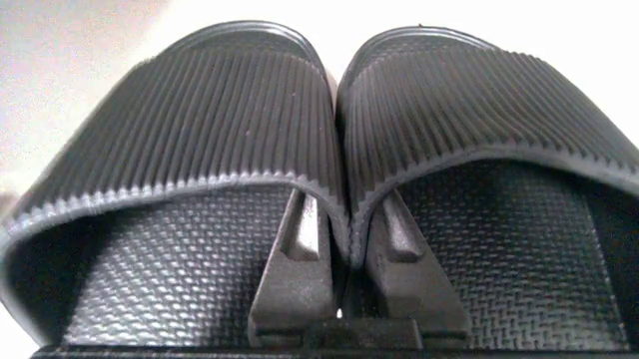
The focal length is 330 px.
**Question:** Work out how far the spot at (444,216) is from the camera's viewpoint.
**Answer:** I'd estimate 13.6 centimetres.

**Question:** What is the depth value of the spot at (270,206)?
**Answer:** About 12.4 centimetres.

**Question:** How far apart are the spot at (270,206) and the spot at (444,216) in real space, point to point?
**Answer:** Best guess: 7.2 centimetres.

